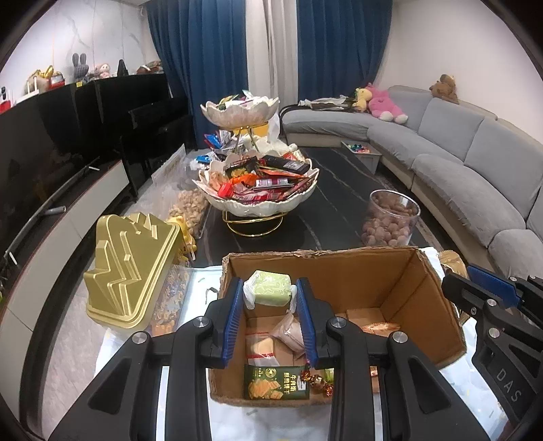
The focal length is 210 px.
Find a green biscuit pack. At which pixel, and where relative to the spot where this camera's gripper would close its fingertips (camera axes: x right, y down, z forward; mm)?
(276, 387), offset (9, 164, 80)

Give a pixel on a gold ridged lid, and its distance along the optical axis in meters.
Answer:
(129, 267), 0.232 meters

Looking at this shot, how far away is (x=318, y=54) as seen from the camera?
172.5cm

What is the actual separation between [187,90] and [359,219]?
2.46 metres

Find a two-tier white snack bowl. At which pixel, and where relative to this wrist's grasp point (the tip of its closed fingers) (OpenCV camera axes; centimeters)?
(259,206), offset (-1.7, -7.8, 24.8)

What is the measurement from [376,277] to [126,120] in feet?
5.49

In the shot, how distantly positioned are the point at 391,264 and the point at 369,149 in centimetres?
166.6

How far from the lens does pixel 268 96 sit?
2.02 meters

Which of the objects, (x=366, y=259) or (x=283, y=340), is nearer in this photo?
(x=366, y=259)

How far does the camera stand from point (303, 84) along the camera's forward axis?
6.559ft

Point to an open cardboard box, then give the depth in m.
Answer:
(437, 322), 0.158 m

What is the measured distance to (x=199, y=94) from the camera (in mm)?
1935

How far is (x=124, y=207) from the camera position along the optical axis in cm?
136.0

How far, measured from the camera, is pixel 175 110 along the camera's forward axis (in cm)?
181.3

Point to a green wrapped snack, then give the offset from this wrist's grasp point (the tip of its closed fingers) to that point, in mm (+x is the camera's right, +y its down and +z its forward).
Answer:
(269, 288), offset (1, -2, -15)

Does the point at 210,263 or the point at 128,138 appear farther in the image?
the point at 128,138

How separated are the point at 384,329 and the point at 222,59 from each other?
2.59 meters

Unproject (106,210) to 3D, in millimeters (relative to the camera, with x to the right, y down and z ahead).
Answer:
(-1109, -137, 1105)

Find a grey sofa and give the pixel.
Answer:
(468,169)

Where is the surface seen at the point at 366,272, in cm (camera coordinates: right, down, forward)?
(12.1, 5.1, 23.4)

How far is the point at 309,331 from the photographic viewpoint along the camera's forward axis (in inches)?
3.07

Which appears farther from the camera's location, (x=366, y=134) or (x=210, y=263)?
(x=366, y=134)

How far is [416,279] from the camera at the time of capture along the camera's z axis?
0.21 m
